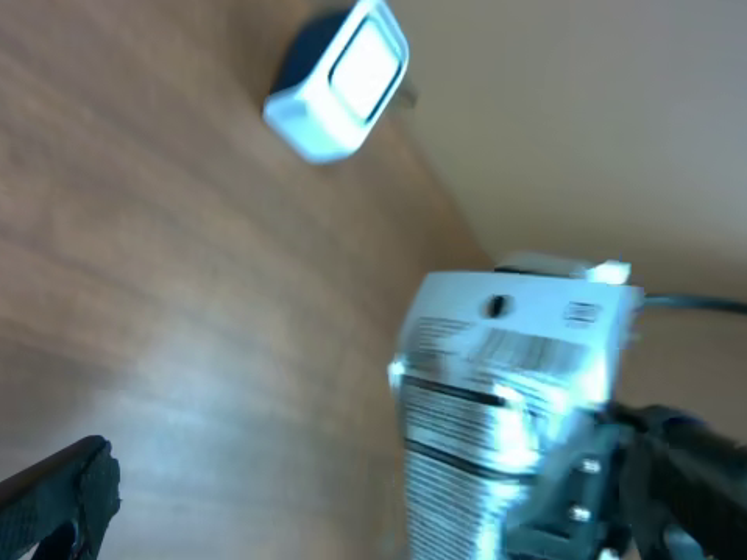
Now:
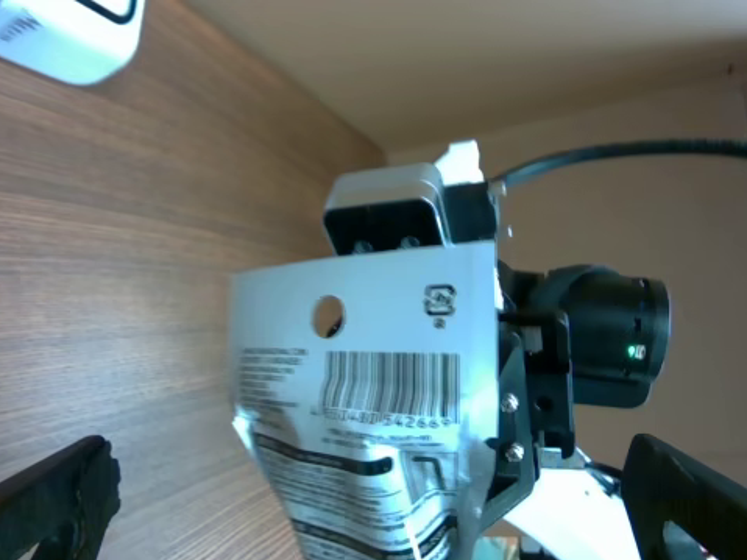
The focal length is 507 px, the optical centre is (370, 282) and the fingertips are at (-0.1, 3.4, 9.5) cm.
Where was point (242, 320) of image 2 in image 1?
[426, 299]
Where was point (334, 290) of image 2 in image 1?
[507, 292]
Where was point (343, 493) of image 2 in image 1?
[465, 419]
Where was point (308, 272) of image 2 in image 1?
[490, 279]
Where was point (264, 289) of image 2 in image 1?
[450, 283]
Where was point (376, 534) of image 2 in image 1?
[477, 451]
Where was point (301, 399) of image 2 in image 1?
[460, 350]
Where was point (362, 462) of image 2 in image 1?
[492, 396]
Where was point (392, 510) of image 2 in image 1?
[497, 437]
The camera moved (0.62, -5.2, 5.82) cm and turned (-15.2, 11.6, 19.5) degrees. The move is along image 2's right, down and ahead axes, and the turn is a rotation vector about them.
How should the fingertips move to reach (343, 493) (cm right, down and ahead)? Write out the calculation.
In image 1: (465, 419)
Lens distortion: small
With the camera's turn undone = (465, 419) rotated by (15.2, -11.6, -19.5) degrees = (377, 262)
Shift in y = 262 − 493 = -231 px
Pixels from centre = 262 − 282 = -20 px
Depth = (focal length × move down − pixels from centre × move ahead) ÷ shift = (507 × (-5.2) − (-20) × 5.82) ÷ (-231) = (-2636.4 − (-116.4)) ÷ (-231) = -2520 ÷ (-231) = 10.9 cm
Right of the camera = (x − centre x) × depth ÷ focal length = (343 − 370) × 10.9 ÷ 507 = -0.6 cm
Down from the camera = (y − centre y) × depth ÷ focal length = (493 − 282) × 10.9 ÷ 507 = 4.5 cm
From the fingertips = (right, down, depth) − fingertips = (-0.6, 4.5, 10.9) − (-0.1, 3.4, 9.5) = (-0.5, 1.1, 1.4) cm
Between the fingers? maybe
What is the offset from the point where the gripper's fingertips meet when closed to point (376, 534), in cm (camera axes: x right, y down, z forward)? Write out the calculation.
In image 1: (477, 451)
Lens distortion: small
With the camera's turn undone = (477, 451) rotated by (15.2, -11.6, -19.5) degrees = (396, 285)
Shift in y = 285 − 534 = -249 px
Pixels from centre = 285 − 282 = 3 px
Depth = (focal length × move down − pixels from centre × move ahead) ÷ shift = (507 × (-5.2) − 3 × 5.82) ÷ (-249) = (-2636.4 − 17.46) ÷ (-249) = -2653.86 ÷ (-249) = 10.7 cm
Right of the camera = (x − centre x) × depth ÷ focal length = (376 − 370) × 10.7 ÷ 507 = 0.1 cm
Down from the camera = (y − centre y) × depth ÷ focal length = (534 − 282) × 10.7 ÷ 507 = 5.3 cm
From the fingertips = (right, down, depth) − fingertips = (0.1, 5.3, 10.7) − (-0.1, 3.4, 9.5) = (0.2, 1.9, 1.2) cm
Between the fingers? no
